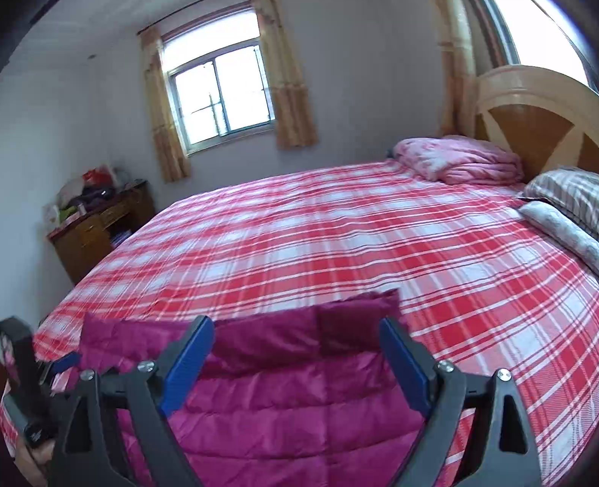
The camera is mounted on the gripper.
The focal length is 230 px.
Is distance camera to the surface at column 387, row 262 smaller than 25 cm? No.
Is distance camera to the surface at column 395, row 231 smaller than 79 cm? Yes.
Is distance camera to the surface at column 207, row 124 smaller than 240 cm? Yes.
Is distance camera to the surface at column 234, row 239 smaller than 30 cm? No.
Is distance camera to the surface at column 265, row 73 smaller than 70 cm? No.
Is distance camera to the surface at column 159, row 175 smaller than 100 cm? No.
